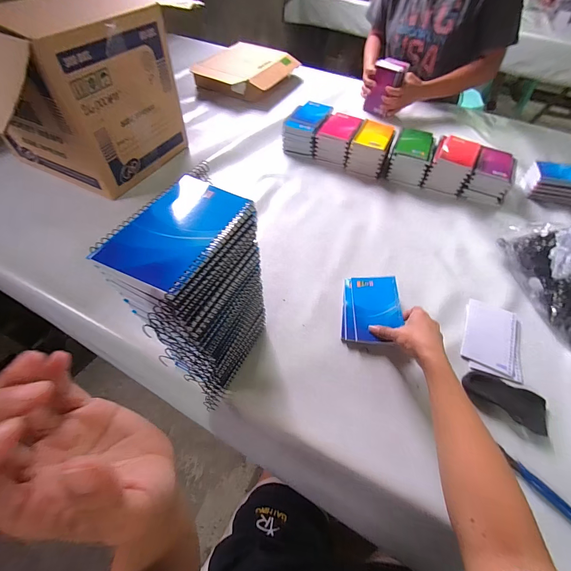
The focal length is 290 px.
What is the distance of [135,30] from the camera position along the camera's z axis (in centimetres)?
54.9

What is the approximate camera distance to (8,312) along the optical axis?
108.4 cm

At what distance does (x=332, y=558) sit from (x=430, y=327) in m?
0.42

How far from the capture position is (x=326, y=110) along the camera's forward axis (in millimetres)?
832

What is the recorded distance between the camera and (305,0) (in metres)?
1.88

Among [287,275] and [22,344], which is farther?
[22,344]

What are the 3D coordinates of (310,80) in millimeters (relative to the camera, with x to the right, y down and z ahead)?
(88, -731, 1048)

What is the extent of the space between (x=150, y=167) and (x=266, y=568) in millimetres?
809

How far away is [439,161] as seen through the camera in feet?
2.30

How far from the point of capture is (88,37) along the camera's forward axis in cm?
49.0

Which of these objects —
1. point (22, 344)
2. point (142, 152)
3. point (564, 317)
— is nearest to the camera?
point (564, 317)

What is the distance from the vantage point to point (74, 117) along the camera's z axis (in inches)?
20.75

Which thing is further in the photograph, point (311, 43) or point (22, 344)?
point (311, 43)

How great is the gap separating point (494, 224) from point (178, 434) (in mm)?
1216

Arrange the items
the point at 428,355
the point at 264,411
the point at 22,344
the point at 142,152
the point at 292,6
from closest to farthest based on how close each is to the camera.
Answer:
the point at 428,355
the point at 264,411
the point at 142,152
the point at 22,344
the point at 292,6

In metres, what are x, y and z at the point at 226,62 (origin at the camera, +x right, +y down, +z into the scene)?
(-0.202, -0.768, 1.009)

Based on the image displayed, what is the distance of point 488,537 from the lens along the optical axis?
0.26 metres

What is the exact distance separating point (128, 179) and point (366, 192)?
0.56 m

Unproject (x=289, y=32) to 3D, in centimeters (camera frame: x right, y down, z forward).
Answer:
(3.1, -178.8, 207.5)

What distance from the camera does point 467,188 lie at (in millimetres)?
732

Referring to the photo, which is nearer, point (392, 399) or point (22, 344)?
point (392, 399)

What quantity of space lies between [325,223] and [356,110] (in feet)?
1.76

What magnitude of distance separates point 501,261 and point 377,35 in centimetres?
89.9
